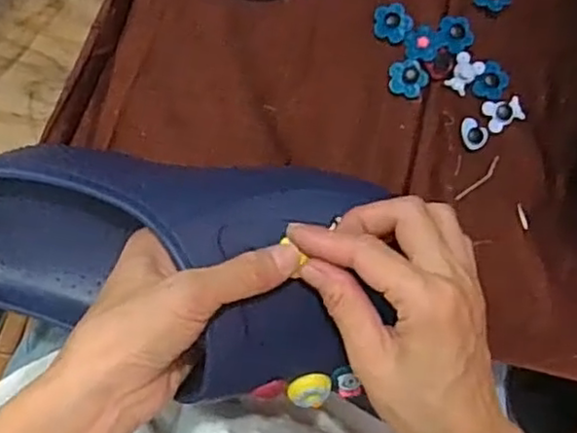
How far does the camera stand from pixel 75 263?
392 mm

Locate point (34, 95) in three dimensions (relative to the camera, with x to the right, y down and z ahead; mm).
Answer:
(-151, -72, 409)

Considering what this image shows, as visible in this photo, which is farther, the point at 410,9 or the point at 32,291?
the point at 410,9

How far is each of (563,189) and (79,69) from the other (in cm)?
32.2

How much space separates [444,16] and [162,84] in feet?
0.626

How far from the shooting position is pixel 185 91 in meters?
0.422

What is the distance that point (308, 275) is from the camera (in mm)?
332

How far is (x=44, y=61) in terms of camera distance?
0.413 m

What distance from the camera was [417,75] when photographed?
43.3 cm

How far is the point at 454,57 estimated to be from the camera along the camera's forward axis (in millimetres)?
437

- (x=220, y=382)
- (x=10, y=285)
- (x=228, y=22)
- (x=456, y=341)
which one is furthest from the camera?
(x=228, y=22)

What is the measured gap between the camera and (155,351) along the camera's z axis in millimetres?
295

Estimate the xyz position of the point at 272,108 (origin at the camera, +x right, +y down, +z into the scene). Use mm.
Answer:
(-10, -69, 428)

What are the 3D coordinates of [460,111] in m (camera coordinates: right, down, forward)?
(0.114, -0.070, 0.439)

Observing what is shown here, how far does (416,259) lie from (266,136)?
0.497ft

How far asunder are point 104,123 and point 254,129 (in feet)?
0.297

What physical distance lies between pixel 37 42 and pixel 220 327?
218mm

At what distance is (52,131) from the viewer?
1.331ft

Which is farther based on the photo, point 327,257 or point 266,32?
point 266,32

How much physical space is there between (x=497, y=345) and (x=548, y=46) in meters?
0.208

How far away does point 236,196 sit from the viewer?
349 mm

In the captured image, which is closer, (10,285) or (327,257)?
(327,257)

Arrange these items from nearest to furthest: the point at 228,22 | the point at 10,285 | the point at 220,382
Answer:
1. the point at 220,382
2. the point at 10,285
3. the point at 228,22
